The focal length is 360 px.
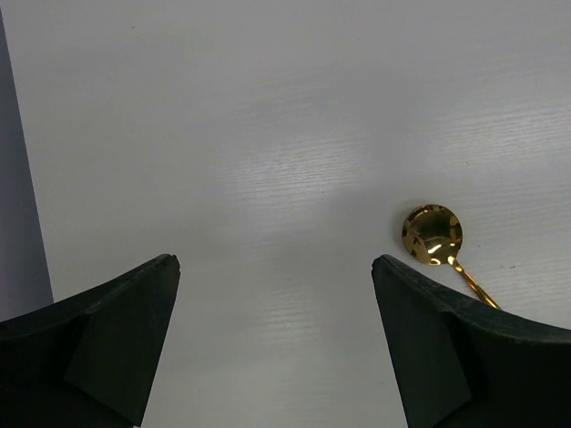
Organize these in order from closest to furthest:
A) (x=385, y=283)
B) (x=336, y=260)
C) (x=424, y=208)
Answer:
(x=385, y=283) → (x=424, y=208) → (x=336, y=260)

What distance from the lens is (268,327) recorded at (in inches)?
10.81

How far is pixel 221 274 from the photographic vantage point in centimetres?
27.7

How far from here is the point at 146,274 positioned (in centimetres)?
11.6

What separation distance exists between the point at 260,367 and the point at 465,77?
26.0 cm

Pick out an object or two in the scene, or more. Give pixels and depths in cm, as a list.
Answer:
- gold spoon (433, 234): 22.8 cm

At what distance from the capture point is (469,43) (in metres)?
0.241

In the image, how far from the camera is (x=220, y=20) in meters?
0.264

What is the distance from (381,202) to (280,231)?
76 millimetres

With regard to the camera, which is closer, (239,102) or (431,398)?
(431,398)

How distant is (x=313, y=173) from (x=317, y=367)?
14.8cm

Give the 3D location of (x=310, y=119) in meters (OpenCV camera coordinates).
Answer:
(0.019, -0.068, 0.260)

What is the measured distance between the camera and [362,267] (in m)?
0.261

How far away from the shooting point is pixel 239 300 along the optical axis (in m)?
0.276

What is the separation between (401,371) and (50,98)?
32.1 cm

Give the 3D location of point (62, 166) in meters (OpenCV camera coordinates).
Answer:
(-0.182, -0.039, 0.290)

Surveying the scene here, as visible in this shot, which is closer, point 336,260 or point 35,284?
point 336,260

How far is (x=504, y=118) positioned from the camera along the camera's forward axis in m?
0.241
